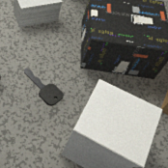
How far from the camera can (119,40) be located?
0.308 m

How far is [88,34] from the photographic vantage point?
12.66 inches

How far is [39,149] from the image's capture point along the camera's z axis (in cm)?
27.6

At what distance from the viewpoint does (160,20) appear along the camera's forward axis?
338 millimetres

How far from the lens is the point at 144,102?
26.3cm

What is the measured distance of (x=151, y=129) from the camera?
9.85 inches

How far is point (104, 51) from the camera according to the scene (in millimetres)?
315
